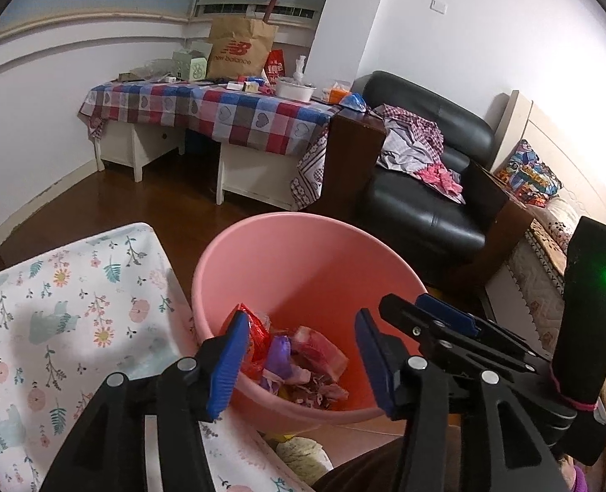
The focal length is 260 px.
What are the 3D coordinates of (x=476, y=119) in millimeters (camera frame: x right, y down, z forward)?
(963, -714, 1052)

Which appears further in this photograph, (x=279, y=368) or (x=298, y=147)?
(x=298, y=147)

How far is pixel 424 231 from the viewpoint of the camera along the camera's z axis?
84.2 cm

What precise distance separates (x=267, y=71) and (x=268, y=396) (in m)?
1.541

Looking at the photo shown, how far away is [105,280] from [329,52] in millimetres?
1427

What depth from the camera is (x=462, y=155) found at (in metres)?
1.091

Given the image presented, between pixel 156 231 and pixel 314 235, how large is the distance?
2.831ft

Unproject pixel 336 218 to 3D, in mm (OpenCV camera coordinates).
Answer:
(125, -102, 949)

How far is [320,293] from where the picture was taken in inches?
13.54

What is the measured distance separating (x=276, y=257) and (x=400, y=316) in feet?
0.601

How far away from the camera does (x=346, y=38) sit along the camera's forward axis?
101.0 centimetres

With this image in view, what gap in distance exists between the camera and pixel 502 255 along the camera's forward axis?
0.842 m

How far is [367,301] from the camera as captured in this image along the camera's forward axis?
0.305m

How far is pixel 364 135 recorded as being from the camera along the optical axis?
747mm

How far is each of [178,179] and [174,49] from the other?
107.7 cm

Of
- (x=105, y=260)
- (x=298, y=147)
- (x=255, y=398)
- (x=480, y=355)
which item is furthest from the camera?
(x=298, y=147)

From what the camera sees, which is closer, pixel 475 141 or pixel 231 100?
pixel 231 100

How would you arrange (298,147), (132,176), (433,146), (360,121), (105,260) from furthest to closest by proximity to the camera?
(132,176) → (433,146) → (298,147) → (360,121) → (105,260)

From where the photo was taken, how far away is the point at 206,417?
6.1 centimetres

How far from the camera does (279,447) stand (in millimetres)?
441

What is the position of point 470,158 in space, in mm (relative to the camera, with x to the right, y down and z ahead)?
(899, -477, 1098)

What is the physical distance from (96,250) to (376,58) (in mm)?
1530
